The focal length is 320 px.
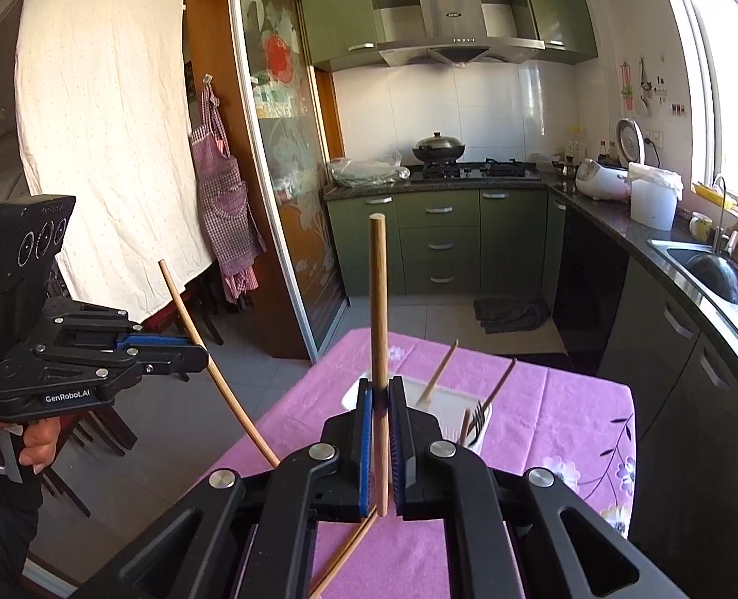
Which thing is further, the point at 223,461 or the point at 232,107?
the point at 232,107

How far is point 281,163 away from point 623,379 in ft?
5.418

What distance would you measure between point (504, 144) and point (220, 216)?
6.019 feet

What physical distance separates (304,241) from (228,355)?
92.6 cm

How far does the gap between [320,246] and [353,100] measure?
3.648ft

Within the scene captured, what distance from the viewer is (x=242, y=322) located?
7.273 feet

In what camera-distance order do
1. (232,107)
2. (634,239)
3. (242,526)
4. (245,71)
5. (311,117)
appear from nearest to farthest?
(242,526) < (634,239) < (245,71) < (232,107) < (311,117)

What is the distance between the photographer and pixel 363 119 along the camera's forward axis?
196.9 centimetres

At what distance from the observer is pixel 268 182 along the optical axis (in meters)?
1.212

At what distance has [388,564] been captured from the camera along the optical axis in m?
0.271

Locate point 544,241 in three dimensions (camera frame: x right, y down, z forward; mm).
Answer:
(1024, -353, 1642)

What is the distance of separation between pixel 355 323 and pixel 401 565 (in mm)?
1743

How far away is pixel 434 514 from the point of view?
0.065 m

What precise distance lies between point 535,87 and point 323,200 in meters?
1.671

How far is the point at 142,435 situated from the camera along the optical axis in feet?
4.441

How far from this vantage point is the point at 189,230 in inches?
46.37

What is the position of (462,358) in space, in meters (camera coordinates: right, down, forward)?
(0.173, 0.108, 0.561)

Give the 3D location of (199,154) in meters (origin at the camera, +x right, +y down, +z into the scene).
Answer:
(-0.738, -0.641, 1.137)

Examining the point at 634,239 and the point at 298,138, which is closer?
the point at 634,239

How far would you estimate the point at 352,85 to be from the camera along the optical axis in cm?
185.5

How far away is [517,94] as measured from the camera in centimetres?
166.2

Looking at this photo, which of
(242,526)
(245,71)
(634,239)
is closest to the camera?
(242,526)

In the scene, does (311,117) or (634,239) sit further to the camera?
(311,117)
